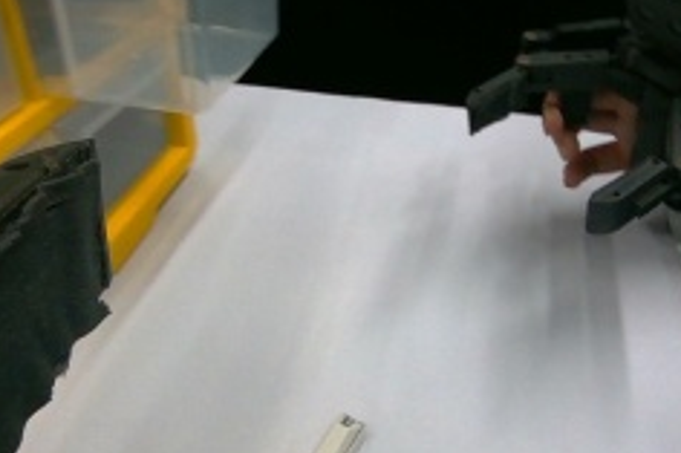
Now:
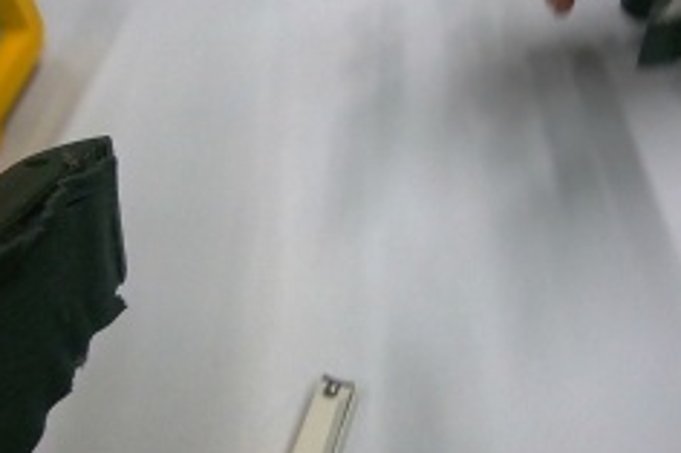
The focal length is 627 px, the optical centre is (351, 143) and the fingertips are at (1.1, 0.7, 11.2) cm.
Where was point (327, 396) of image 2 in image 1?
[343, 425]
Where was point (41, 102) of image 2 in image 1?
[185, 199]
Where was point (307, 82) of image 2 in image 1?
[376, 212]
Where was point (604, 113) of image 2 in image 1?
[600, 271]
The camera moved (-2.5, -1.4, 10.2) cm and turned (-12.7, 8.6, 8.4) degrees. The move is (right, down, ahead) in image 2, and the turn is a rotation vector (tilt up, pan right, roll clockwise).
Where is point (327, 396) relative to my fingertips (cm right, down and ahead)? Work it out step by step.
In image 1: (343, 425)
Lens distortion: small
Corrected for the turn = (343, 425) rotated by (12.7, -8.6, -8.4) degrees = (281, 278)
Disparity in y = 278 - 396 = -118 px
Pixels from centre = 278 - 143 = 135 px
Depth = (focal length × move down - pixels from centre × move ahead) / disparity = (627 × (-1.4) - 135 × 10.2) / (-118) = (-877.8 - 1377) / (-118) = -2254.8 / (-118) = 19.1 cm
Right of the camera = (x - centre x) × depth / focal length = (327 - 351) × 19.1 / 627 = -0.7 cm
Down from the camera = (y - centre y) × depth / focal length = (396 - 143) × 19.1 / 627 = 7.7 cm
From the fingertips = (right, down, depth) - fingertips = (-0.7, 7.7, 19.1) - (1.1, 0.7, 11.2) = (-1.8, 7.0, 7.9) cm
Between the fingers? no
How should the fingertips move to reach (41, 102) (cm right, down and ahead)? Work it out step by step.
In image 1: (185, 199)
Lens distortion: small
Corrected for the turn = (185, 199) rotated by (12.7, -8.6, -8.4) degrees = (79, 91)
Disparity in x = 79 - 41 = 38 px
Pixels from centre = 79 - 351 = -272 px
Depth = (focal length × move right - pixels from centre × move ahead) / disparity = (627 × (-2.5) - (-272) × 10.2) / 38 = (-1567.5 - (-2774.4)) / 38 = 1206.9 / 38 = 31.8 cm
Right of the camera = (x - centre x) × depth / focal length = (41 - 351) × 31.8 / 627 = -15.7 cm
Down from the camera = (y - centre y) × depth / focal length = (102 - 143) × 31.8 / 627 = -2.1 cm
From the fingertips = (right, down, depth) - fingertips = (-15.7, -2.1, 31.8) - (1.1, 0.7, 11.2) = (-16.8, -2.8, 20.6) cm
Between the fingers? no
